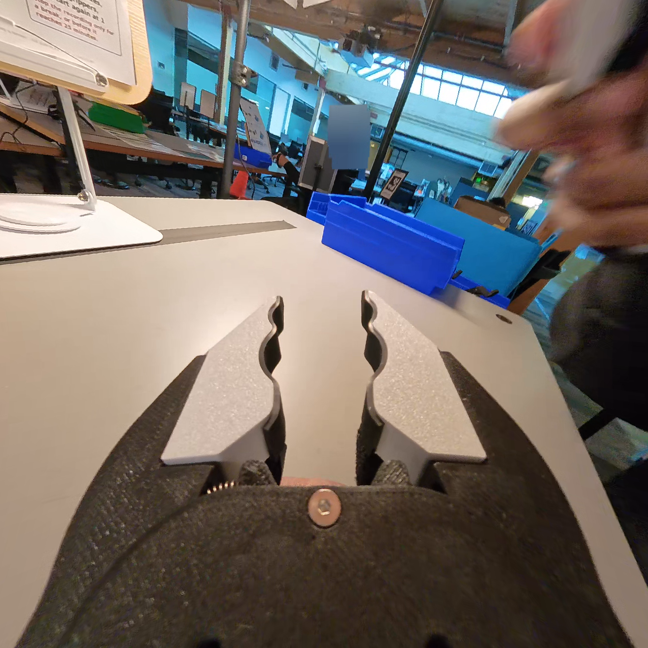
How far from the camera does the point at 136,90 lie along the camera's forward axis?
0.370 metres

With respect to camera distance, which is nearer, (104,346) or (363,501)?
(363,501)

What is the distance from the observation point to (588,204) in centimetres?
13.0

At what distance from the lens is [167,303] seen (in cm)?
28.0

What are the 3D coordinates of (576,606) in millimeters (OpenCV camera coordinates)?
(39, 44, 42)

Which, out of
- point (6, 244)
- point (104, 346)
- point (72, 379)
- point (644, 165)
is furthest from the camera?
point (6, 244)

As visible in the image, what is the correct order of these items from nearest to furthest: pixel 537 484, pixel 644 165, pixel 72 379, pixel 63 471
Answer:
pixel 537 484, pixel 644 165, pixel 63 471, pixel 72 379

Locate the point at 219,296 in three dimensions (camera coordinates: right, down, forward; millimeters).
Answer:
(-123, -33, 322)

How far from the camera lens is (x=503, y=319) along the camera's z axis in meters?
0.583

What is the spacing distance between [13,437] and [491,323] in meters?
0.631

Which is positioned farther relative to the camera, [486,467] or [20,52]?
[20,52]

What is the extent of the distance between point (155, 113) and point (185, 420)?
431.8 centimetres

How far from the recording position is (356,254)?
58.7cm

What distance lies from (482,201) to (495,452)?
1.155 meters

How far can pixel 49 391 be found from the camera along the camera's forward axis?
173 mm

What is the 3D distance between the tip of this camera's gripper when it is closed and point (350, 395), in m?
0.131

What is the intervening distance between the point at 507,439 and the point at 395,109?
1.720m

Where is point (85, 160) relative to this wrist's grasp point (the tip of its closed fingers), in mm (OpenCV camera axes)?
(-318, -202, 210)

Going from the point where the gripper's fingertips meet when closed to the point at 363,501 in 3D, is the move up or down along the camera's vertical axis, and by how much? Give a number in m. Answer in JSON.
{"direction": "down", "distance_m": 0.049}

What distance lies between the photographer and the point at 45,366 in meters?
0.185

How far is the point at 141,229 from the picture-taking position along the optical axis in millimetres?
391

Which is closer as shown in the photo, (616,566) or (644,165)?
(644,165)

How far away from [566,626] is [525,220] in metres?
5.892

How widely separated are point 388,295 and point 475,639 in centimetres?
46.9

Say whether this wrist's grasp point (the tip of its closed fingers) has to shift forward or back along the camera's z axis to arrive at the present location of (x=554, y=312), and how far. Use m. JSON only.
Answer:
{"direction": "forward", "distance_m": 0.175}

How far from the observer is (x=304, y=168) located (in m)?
1.857

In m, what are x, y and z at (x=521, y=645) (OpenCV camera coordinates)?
(0.027, 0.043, 0.037)
